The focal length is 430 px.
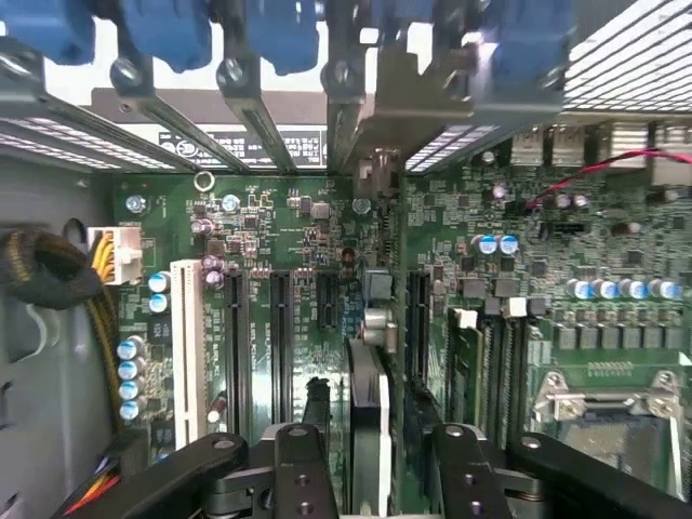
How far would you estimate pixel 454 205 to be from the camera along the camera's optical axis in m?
0.194

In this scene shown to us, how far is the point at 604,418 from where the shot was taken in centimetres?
20.2

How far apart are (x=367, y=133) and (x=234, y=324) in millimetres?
119

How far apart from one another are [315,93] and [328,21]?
13mm

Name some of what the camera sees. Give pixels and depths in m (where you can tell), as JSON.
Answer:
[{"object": "board", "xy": [270, 237], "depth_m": 0.191}, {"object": "gpu", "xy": [369, 421]}]

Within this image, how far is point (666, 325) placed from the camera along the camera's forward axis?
0.202m

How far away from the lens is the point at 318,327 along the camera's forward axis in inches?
7.65

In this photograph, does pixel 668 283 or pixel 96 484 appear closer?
pixel 96 484

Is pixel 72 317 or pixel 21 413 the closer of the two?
pixel 21 413

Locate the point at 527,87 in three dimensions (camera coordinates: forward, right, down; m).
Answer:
(0.083, 0.036, -0.035)

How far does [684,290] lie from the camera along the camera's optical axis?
200mm

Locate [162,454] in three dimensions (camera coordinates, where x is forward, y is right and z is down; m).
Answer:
(0.192, -0.083, 0.087)

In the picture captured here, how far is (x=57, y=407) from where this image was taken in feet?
0.526

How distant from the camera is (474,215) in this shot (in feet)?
0.637

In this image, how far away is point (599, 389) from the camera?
20.2cm

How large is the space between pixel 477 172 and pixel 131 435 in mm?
195

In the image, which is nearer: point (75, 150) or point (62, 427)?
point (75, 150)

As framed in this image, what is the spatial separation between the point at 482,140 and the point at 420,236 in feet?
0.269
